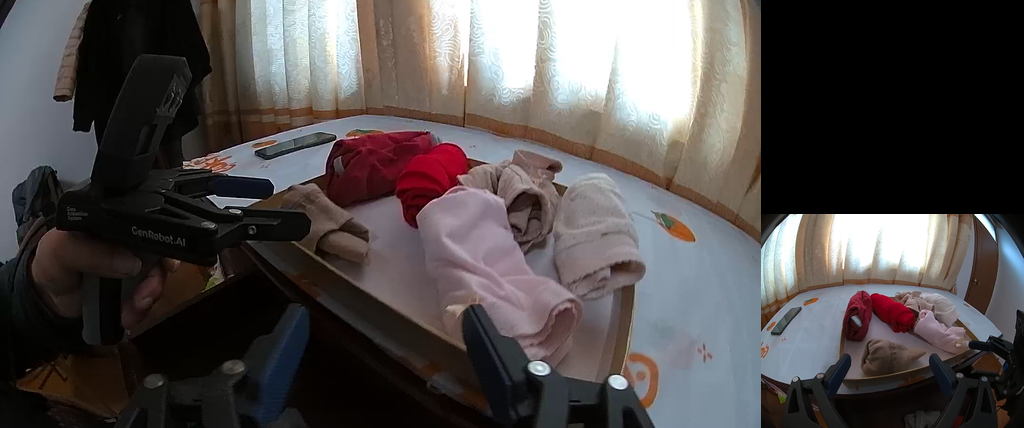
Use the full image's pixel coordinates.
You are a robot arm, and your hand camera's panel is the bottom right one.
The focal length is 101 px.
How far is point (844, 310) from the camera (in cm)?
27.8
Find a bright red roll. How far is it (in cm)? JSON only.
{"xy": [892, 314], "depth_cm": 19.6}
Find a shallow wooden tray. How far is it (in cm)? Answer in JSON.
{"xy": [892, 374], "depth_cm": 11.1}
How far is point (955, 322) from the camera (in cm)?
25.6
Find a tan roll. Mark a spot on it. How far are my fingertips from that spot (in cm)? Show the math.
Where the fingertips would meet: at (889, 353), depth ≈ 13.1 cm
Tan roll: at (882, 357), depth ≈ 11.3 cm
Ahead = object depth − fingertip depth = 11.3 − 13.1 = -1.8 cm
Right of the fingertips ≈ -0.8 cm
Down from the fingertips ≈ 0.1 cm
Straight-line distance = √(ahead² + right² + down²) = √((-1.8)² + (-0.8)² + 0.1²) = 2.0 cm
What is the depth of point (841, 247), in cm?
35.8
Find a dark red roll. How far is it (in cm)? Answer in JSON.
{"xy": [858, 317], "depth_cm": 16.3}
